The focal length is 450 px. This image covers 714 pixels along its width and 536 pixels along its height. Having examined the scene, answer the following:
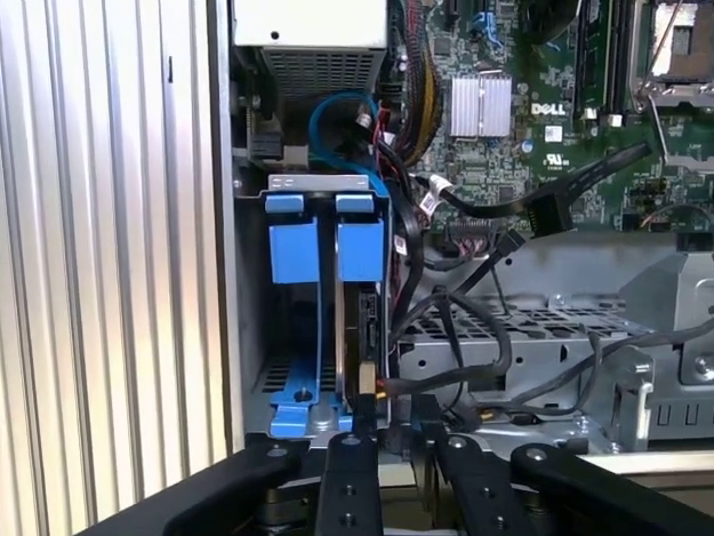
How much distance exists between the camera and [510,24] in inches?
12.80

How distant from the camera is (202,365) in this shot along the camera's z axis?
14.27 inches

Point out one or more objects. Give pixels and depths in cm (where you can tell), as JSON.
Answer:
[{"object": "disk", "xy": [362, 324], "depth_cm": 21.3}, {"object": "black wire", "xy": [448, 375]}]

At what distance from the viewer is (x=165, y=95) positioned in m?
0.337

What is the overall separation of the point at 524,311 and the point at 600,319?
53 millimetres

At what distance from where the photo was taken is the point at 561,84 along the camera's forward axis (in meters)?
0.333

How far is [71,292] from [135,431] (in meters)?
0.124

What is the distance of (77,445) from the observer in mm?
361

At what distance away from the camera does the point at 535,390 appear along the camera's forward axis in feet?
0.885

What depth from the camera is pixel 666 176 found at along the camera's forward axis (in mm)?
349

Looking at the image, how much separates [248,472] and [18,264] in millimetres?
340

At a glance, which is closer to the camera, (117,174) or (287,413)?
(287,413)

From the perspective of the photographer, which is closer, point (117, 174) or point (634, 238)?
point (117, 174)

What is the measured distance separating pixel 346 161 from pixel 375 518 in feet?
0.678

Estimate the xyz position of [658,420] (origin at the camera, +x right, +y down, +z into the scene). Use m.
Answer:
(0.193, 0.097, 0.285)

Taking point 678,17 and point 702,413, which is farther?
point 678,17

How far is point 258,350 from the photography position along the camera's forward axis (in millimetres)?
274

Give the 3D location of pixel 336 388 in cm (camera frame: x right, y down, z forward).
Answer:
(-1.0, 5.9, 22.3)
